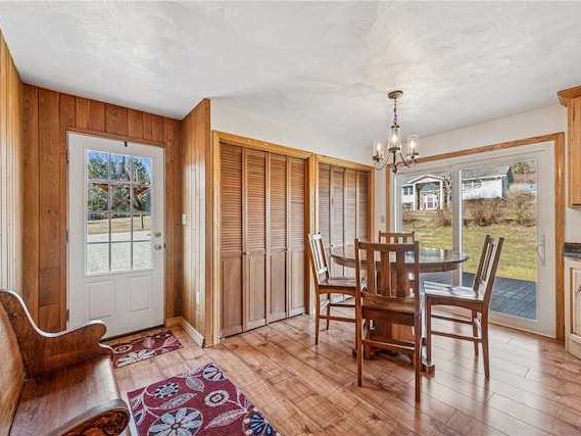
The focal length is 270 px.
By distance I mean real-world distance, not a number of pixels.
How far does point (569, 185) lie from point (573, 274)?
2.75ft

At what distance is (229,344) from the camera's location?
2.61 m

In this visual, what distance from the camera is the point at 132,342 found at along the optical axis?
2.65 m

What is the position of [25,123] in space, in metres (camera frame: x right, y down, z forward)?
(-2.22, -0.80, 2.30)

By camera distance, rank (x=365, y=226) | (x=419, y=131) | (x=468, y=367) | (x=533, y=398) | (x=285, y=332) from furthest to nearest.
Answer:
(x=365, y=226) > (x=419, y=131) > (x=285, y=332) > (x=468, y=367) > (x=533, y=398)

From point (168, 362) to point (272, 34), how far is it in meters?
2.60

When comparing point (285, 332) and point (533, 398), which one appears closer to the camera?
point (533, 398)

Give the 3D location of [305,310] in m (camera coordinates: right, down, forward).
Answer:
(0.20, 1.17, 3.39)

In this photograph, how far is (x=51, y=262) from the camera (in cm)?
241

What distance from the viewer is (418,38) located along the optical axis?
167 centimetres

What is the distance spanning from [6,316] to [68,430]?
0.84 metres

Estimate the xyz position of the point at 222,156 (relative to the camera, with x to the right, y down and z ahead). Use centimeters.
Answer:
(-69, -62, 274)

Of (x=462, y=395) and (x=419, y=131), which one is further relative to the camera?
(x=419, y=131)

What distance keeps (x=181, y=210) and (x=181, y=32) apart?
73.9 inches

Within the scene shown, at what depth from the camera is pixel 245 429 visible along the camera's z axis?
5.15ft

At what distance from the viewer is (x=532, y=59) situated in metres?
1.88

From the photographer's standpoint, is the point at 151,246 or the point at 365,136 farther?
the point at 365,136

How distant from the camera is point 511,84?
2.23 metres

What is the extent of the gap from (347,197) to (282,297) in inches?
68.4

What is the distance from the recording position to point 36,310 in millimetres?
2350

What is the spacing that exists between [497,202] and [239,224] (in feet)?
9.78

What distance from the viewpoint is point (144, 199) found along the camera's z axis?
115 inches

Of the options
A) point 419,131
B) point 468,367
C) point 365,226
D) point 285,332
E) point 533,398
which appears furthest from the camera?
point 365,226
